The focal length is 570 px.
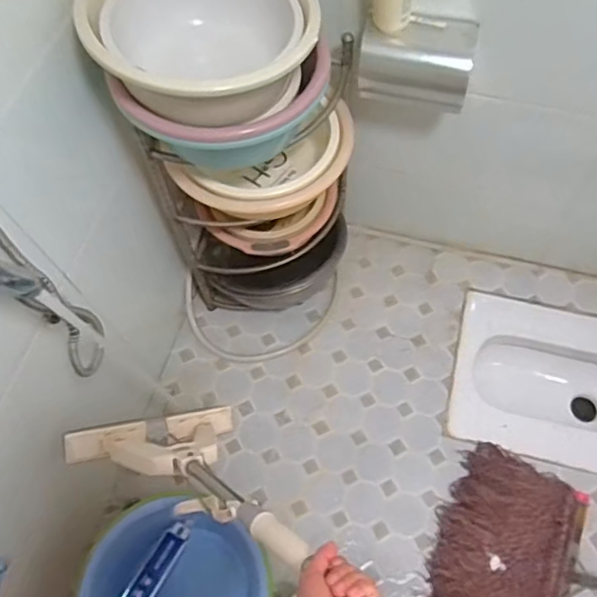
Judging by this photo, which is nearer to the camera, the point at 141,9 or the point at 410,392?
the point at 141,9

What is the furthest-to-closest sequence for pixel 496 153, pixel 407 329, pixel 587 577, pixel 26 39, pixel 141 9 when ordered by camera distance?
1. pixel 407 329
2. pixel 496 153
3. pixel 587 577
4. pixel 141 9
5. pixel 26 39

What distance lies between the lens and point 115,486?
1.350 meters

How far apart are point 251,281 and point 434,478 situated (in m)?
0.645

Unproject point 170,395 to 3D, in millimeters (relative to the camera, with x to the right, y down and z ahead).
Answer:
(-319, 242, 1467)

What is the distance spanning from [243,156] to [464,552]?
3.137ft

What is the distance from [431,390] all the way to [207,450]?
69.1 centimetres

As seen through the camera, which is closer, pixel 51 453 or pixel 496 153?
pixel 51 453

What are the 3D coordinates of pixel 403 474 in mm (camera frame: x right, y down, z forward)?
(251, 419, 1355)

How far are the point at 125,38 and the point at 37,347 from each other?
0.519 m

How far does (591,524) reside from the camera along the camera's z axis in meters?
1.268

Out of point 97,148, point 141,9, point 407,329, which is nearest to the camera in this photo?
point 141,9

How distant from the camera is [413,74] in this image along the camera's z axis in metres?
1.005

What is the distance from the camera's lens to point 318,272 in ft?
4.704

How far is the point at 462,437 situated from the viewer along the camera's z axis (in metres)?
1.384

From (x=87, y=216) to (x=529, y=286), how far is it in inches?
45.49

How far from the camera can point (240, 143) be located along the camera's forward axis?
3.244ft

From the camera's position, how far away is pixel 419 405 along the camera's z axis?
143.1cm

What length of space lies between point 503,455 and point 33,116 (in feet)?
3.883

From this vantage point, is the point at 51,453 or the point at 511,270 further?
the point at 511,270

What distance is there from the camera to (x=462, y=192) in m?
1.464

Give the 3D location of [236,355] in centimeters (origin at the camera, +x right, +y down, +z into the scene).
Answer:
(-16.1, 14.9, 152.7)

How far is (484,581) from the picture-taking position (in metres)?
1.210
